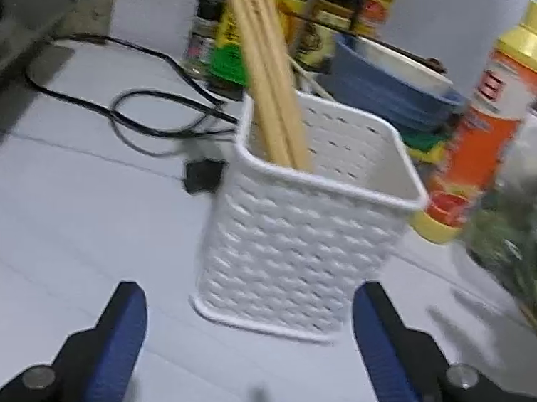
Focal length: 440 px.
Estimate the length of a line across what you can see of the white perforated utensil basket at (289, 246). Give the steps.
True span ≈ 15.0 cm
Edge pixels: (281, 334), (348, 107)
Span in pixels = √((348 - 281)² + (334 - 107)²) = 237 px
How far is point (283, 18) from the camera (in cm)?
51.5
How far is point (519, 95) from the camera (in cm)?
29.6
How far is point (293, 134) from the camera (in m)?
0.253
